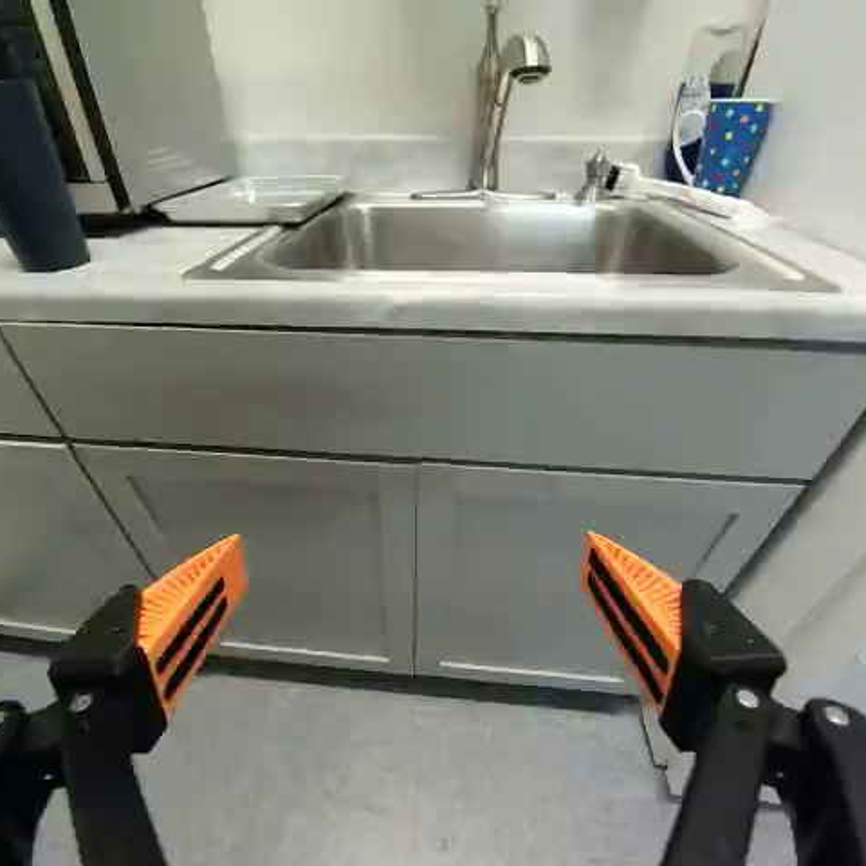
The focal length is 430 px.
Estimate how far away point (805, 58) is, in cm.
54.2
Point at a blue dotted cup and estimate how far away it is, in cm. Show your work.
Location: (737, 125)
Edge pixels: (704, 134), (758, 149)
Apparent span = sqrt((758 - 704)**2 + (149 - 134)**2) = 56 px
Real span ~ 8.0 cm
Depth = focal length * real span / apparent span = 430 * 8.0 / 56 = 61.4 cm
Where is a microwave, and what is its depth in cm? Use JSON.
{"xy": [123, 71], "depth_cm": 52.8}
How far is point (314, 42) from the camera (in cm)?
74.3
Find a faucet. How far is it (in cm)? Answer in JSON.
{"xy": [524, 64], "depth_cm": 51.2}
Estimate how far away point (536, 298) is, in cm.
38.2
